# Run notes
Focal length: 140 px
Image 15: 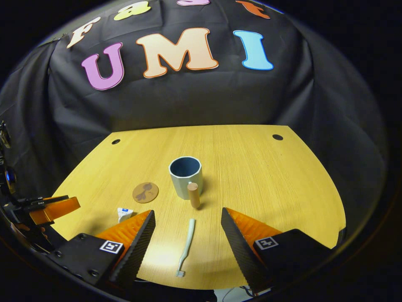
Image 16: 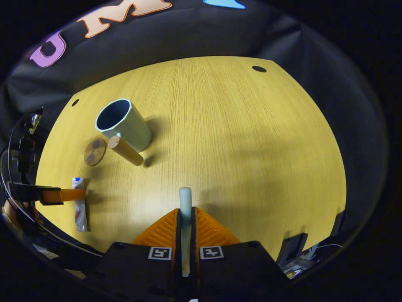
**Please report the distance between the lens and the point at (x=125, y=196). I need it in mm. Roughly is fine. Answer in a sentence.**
The depth of the point at (x=125, y=196) is 221 millimetres.

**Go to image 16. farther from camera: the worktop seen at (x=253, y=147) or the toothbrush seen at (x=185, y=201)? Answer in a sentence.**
As for the worktop seen at (x=253, y=147) and the toothbrush seen at (x=185, y=201), the farther away is the worktop.

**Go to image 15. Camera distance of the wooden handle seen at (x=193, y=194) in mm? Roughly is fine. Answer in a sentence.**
Along the camera's viewing axis, the wooden handle seen at (x=193, y=194) is 257 millimetres out.

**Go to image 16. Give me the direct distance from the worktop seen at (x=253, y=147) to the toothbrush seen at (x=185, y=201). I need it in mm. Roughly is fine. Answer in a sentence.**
distance from the worktop seen at (x=253, y=147) to the toothbrush seen at (x=185, y=201) is roughly 185 millimetres

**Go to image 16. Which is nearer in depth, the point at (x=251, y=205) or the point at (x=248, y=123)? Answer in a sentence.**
In the depth comparison of the point at (x=251, y=205) and the point at (x=248, y=123), the closer one is the point at (x=251, y=205).

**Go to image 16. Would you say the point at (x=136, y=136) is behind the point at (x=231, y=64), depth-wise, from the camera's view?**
nope

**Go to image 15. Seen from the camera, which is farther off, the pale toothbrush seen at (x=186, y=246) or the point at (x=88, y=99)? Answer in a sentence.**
Of the two, the pale toothbrush seen at (x=186, y=246) and the point at (x=88, y=99), the farther is the point at (x=88, y=99).

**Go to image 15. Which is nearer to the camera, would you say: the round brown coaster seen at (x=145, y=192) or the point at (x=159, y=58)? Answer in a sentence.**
In the comparison between the round brown coaster seen at (x=145, y=192) and the point at (x=159, y=58), the closer to the camera is the round brown coaster seen at (x=145, y=192).

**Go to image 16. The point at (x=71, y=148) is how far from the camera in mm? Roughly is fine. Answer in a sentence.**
Seen from the camera, the point at (x=71, y=148) lies at a depth of 280 millimetres.

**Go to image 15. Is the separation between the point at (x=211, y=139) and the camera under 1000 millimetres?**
yep

